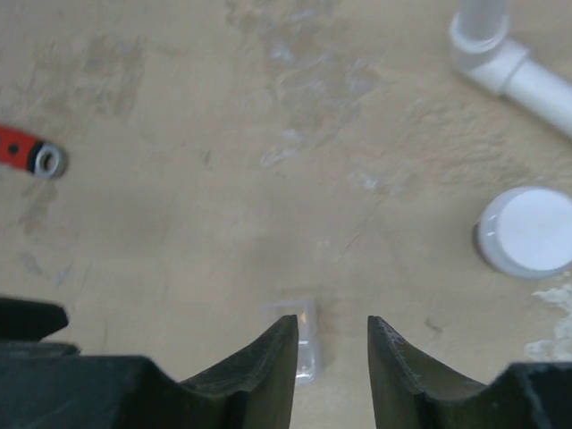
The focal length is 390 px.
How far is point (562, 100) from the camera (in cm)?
23.7
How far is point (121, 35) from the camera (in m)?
0.371
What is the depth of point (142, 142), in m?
0.354
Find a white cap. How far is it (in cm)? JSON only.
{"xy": [532, 227], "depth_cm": 18.2}
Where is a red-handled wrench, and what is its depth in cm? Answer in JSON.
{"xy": [13, 147], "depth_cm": 37.8}
